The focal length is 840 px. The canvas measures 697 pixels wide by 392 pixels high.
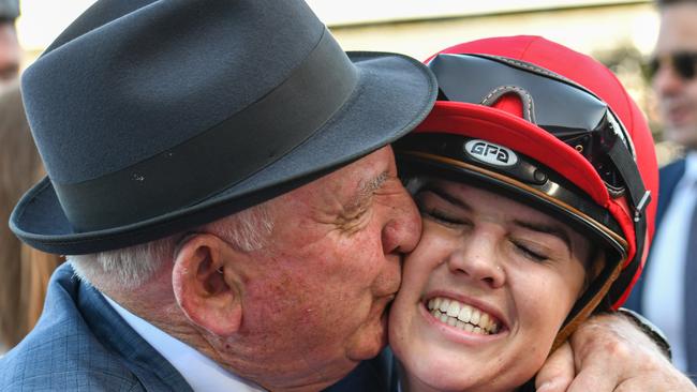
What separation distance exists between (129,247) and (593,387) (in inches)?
54.5

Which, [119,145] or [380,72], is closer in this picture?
[119,145]

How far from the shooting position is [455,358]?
2422mm

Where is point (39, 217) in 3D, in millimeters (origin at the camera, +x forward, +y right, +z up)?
(2449, -900, -64)

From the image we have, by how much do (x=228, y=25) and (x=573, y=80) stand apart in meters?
1.07

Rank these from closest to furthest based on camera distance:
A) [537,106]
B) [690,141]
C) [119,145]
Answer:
1. [119,145]
2. [537,106]
3. [690,141]

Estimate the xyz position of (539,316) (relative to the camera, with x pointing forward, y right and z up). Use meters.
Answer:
(2.44, 0.55, -0.35)

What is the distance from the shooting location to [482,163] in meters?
2.34

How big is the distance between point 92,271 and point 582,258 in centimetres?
141

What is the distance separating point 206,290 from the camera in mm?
2211

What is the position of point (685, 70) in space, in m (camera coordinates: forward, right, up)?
(5.12, 2.05, 0.77)

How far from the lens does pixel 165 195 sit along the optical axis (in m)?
2.00

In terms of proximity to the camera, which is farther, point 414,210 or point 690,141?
point 690,141

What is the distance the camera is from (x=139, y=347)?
2256 millimetres

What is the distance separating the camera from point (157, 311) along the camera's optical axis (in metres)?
2.24

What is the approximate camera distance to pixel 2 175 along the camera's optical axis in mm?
3639

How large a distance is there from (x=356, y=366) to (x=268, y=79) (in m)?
1.21

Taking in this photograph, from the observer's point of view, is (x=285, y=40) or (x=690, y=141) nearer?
(x=285, y=40)

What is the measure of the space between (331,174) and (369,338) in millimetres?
556

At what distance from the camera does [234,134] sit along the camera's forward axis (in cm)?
201

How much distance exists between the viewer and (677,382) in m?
2.48

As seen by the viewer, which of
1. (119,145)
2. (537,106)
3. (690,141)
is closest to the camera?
(119,145)

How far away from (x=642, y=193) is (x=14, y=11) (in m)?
4.70
